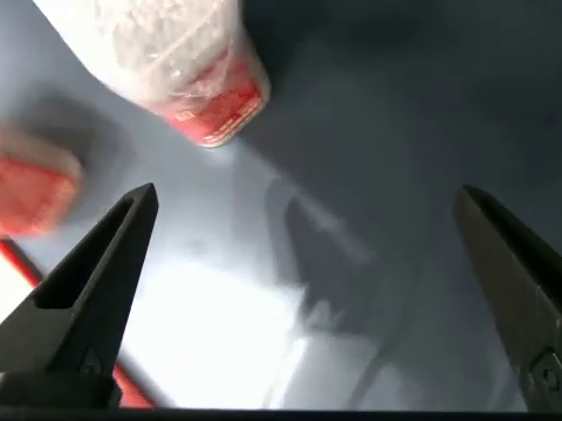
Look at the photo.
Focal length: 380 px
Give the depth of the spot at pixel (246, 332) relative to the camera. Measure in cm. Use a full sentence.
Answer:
The camera sees the spot at pixel (246, 332) at a depth of 20.4 cm.
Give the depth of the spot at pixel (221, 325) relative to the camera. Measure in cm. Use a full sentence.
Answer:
The camera sees the spot at pixel (221, 325) at a depth of 20.6 cm.
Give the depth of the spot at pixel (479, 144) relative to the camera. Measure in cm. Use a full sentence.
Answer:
The camera sees the spot at pixel (479, 144) at a depth of 19.7 cm.
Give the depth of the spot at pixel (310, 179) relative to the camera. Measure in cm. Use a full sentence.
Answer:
The camera sees the spot at pixel (310, 179) at a depth of 20.6 cm.
